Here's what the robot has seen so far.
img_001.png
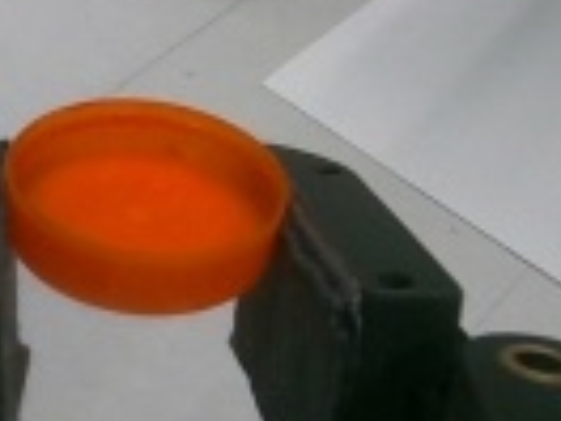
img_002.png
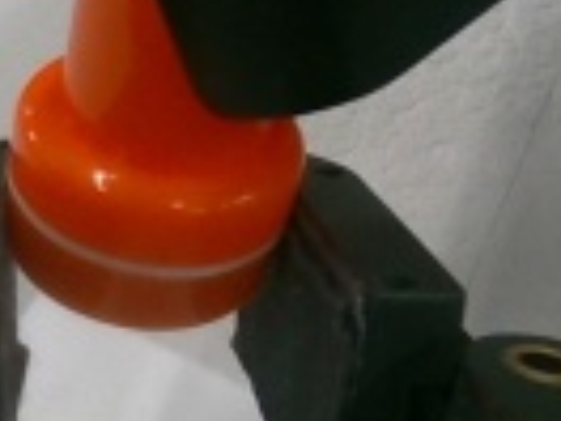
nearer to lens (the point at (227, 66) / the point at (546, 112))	The point at (227, 66).
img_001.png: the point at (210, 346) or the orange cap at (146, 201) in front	The orange cap at (146, 201).
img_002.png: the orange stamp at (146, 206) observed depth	8 cm.
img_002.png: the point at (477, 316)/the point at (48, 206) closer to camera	The point at (48, 206).
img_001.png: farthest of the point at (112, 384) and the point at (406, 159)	The point at (406, 159).
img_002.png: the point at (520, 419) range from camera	7 cm.
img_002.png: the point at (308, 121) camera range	21 cm.
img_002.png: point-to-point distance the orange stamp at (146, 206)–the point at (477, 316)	11 cm.
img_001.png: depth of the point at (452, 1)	25 cm.
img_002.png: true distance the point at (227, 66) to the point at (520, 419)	3 cm.
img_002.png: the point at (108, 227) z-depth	8 cm.
